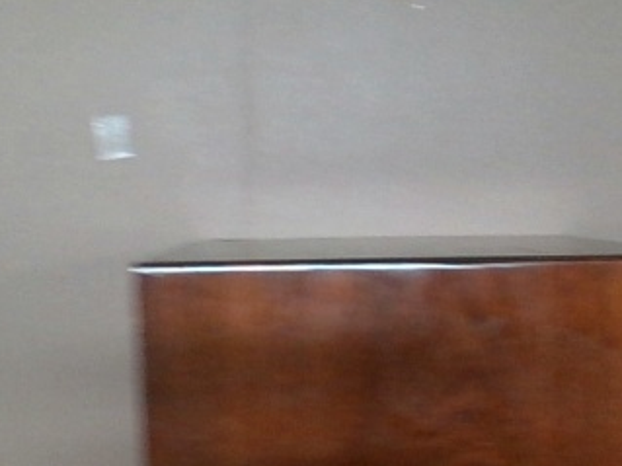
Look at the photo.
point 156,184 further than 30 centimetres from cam Yep.
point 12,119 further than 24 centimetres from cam Yep.
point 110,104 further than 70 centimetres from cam Nope.
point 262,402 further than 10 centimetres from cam Yep.
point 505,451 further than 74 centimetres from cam Nope.
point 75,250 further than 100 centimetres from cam Nope.
